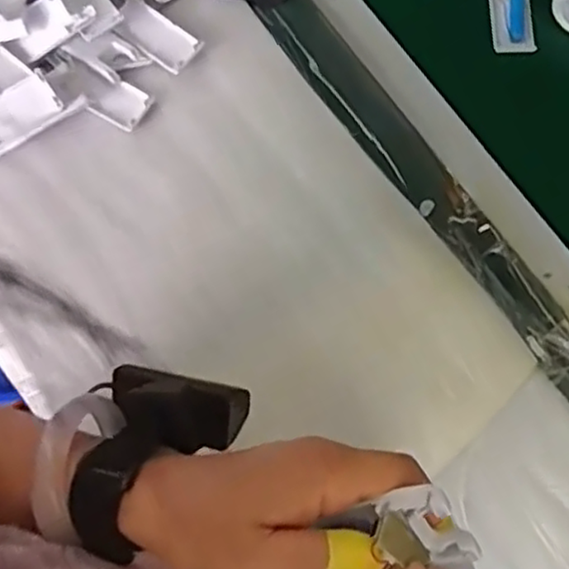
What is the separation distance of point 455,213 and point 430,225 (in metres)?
0.025

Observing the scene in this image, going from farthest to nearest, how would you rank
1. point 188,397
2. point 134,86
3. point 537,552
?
point 134,86
point 537,552
point 188,397

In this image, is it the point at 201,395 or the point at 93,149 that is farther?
the point at 93,149

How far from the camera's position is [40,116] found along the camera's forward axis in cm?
58.2

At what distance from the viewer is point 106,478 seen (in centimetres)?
32.0

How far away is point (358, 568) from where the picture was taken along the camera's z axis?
27.5cm

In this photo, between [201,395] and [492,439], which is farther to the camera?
[492,439]

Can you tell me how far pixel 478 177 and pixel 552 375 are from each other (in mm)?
189

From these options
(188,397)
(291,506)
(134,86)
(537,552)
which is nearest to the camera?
(291,506)

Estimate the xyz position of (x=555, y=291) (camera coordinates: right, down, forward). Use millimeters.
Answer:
(241, 6, 559)

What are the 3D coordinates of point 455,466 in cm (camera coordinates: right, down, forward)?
(14.8, 15.4, 56.0)

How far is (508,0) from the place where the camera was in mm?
600

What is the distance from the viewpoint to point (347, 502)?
286 mm

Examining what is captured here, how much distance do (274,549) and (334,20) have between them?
51.9cm

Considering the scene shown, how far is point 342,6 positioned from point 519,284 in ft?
1.046

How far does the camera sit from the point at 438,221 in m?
0.577

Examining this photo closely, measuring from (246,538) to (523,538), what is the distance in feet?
1.189

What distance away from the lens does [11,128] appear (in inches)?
22.96

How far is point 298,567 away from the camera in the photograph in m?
0.270

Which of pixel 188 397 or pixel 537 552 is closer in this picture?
pixel 188 397

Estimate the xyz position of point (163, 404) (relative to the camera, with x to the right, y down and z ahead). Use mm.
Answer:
(-59, 59, 349)

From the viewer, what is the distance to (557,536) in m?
0.532

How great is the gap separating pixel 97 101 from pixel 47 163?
0.072m
